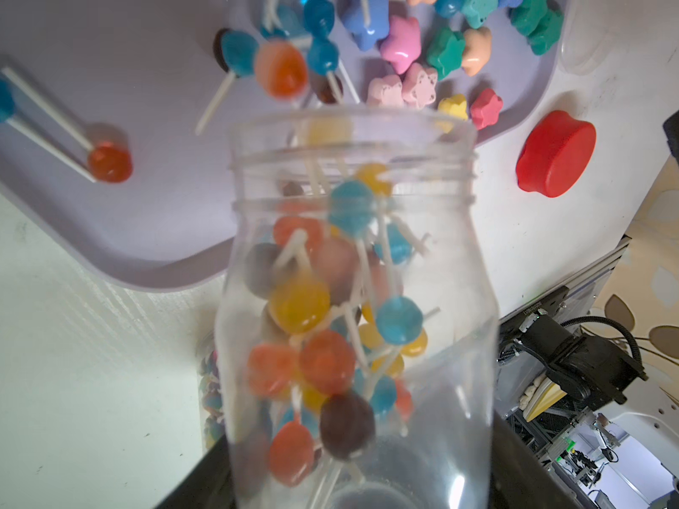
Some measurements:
Q1. The red lid: which way does the lilac tray located at (118,59) have to move to get there, right or left?
1. left
2. right
A1. 2

Q2. With respect to the camera, is the lilac tray located at (118,59) moved farther or closer when it's brought to the red lid?
1. farther
2. closer
A2. 1

